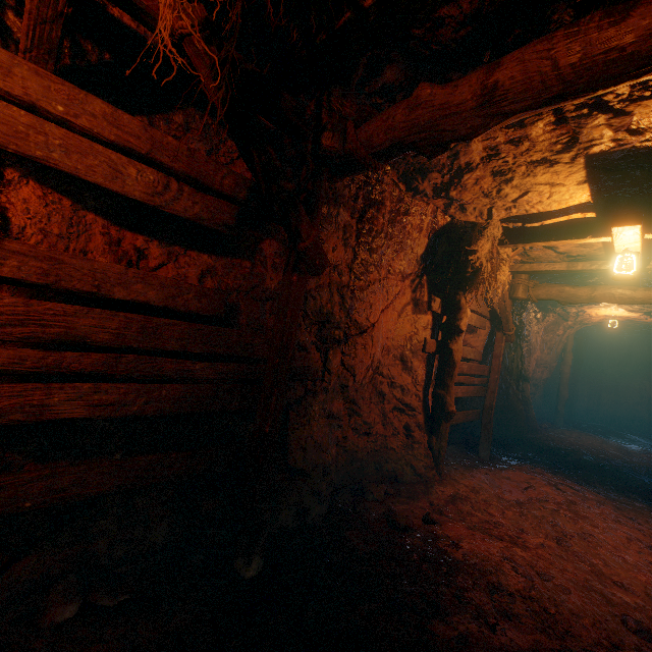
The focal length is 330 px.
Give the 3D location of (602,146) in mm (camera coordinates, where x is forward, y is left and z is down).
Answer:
(3246, -2754, -1790)

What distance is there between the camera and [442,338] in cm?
562

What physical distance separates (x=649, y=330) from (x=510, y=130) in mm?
15023

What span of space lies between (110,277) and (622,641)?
4.79m

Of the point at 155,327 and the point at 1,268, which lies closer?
the point at 1,268

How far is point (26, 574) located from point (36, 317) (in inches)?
72.7

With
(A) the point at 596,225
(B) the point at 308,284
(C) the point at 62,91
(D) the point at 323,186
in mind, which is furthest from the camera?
(A) the point at 596,225

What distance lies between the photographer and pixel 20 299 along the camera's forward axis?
1.86 meters

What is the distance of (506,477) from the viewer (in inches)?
242

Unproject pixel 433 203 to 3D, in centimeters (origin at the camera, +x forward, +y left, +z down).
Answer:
(517, -171, -195)

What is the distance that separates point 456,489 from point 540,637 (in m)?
2.79

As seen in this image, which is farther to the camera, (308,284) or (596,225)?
(596,225)

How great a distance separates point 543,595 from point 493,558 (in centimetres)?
47

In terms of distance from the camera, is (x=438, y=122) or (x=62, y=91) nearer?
(x=62, y=91)

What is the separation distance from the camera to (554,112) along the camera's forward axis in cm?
284

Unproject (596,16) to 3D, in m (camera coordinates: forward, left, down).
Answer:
(1.63, -1.35, -1.55)

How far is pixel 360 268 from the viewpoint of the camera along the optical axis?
4418 mm

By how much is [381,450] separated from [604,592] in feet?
9.42

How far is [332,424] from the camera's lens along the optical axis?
4520 millimetres

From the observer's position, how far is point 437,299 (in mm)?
5477

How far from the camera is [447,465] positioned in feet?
21.3

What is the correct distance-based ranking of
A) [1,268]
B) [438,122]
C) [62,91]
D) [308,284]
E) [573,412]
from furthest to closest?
[573,412], [308,284], [438,122], [62,91], [1,268]

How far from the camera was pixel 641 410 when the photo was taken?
15.6 metres
